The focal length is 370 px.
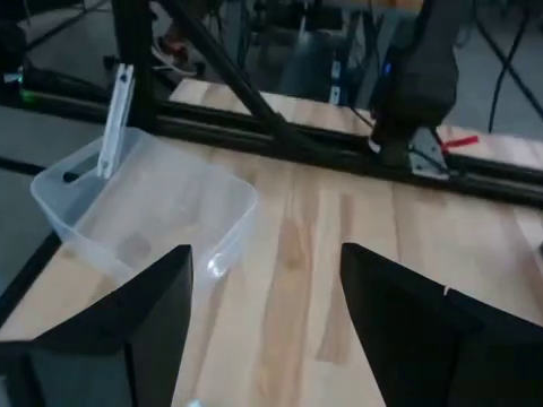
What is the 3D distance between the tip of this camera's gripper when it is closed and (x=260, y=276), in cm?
29.1

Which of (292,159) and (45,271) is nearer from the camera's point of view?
(45,271)

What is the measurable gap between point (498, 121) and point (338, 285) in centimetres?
257.0

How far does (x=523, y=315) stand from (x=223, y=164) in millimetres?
391

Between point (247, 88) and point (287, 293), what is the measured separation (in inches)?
10.30

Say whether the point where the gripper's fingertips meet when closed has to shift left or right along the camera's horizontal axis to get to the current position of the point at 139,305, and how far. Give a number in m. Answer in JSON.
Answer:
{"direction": "left", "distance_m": 0.025}

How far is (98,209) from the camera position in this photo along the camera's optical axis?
0.43 meters

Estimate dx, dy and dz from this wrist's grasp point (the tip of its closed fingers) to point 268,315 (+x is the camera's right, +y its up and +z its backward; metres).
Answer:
(-0.004, -0.093, -0.254)

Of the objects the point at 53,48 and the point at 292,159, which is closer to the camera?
the point at 292,159

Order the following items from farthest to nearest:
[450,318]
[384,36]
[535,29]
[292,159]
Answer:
1. [535,29]
2. [384,36]
3. [292,159]
4. [450,318]

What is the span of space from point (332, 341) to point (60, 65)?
2.63m

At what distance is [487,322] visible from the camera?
0.213 ft

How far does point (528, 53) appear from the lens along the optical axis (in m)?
3.42

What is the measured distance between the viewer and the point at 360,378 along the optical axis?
334 mm

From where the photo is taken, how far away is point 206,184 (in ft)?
1.59

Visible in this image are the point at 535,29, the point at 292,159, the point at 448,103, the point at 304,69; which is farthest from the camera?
the point at 535,29

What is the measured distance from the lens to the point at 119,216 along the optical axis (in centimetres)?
42.4

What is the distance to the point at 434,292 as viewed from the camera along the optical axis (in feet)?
0.25

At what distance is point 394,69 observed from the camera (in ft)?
1.48

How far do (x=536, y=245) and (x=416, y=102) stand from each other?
237mm

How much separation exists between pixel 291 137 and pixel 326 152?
0.06 m

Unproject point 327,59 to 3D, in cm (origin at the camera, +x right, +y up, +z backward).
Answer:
(37.4, 97.7, -252.0)

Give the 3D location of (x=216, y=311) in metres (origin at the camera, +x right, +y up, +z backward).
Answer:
(-0.054, -0.106, -0.358)

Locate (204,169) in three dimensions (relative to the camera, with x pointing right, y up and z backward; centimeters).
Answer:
(-9.4, 4.8, -50.7)

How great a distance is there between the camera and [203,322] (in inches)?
13.66

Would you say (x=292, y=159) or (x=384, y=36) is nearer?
(x=292, y=159)

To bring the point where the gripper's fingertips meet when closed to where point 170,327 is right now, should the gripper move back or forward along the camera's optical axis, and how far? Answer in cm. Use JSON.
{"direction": "back", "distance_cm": 3.1}
